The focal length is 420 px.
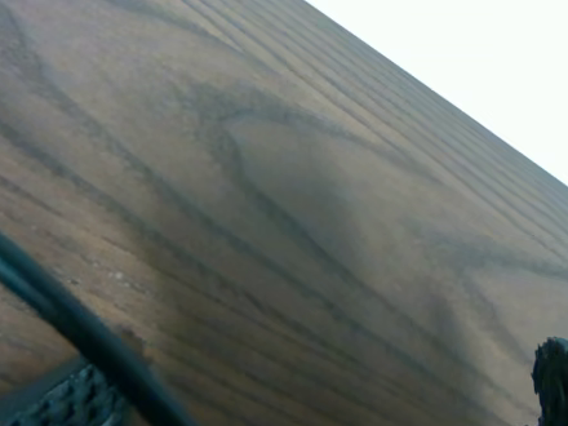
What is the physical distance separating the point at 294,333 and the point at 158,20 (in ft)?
0.408

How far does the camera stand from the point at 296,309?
0.127 meters

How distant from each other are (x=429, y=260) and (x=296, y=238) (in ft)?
0.185

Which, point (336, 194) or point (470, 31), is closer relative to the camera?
point (336, 194)

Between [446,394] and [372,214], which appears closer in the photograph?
[446,394]

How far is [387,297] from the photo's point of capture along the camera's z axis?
142mm

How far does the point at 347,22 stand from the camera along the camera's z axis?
212mm

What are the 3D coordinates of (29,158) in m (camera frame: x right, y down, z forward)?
(-0.067, -0.014, 0.119)

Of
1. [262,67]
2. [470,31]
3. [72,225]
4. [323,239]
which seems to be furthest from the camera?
[470,31]

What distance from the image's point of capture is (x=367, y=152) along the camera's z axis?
0.173 meters

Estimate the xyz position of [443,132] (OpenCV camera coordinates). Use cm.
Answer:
(8.0, -4.1, 20.4)

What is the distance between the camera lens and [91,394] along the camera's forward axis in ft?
0.282

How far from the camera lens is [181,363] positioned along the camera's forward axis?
4.25 inches

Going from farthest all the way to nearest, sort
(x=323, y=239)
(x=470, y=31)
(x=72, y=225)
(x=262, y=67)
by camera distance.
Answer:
(x=470, y=31)
(x=262, y=67)
(x=323, y=239)
(x=72, y=225)

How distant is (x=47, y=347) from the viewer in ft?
0.326

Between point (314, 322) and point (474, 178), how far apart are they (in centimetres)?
11.9

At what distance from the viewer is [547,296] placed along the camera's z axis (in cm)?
17.6

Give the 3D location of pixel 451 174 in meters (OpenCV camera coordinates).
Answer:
(0.079, -0.018, 0.190)

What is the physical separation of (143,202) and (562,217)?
210mm

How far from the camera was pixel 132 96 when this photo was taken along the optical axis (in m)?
0.141

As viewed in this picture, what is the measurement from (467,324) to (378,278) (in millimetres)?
41

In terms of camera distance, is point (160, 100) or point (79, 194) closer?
point (79, 194)

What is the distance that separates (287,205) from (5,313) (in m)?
0.081
